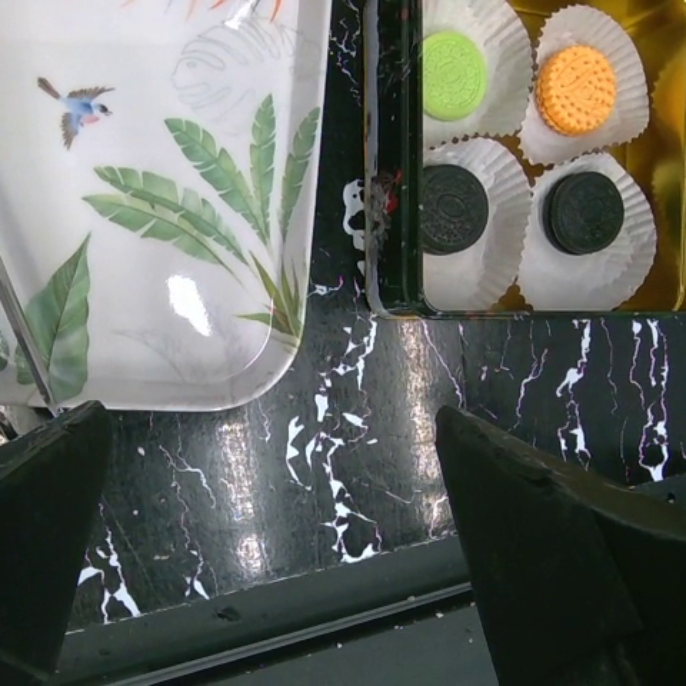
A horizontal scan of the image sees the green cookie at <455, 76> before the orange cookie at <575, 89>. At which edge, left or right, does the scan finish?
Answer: right
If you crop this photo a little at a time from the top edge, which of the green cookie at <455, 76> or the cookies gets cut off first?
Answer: the green cookie
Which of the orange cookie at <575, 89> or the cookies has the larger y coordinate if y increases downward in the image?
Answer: the cookies
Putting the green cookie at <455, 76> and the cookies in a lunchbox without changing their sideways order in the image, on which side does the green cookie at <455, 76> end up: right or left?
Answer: left
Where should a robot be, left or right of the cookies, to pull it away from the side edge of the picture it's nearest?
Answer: left
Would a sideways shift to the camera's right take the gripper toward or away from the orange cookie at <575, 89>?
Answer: toward
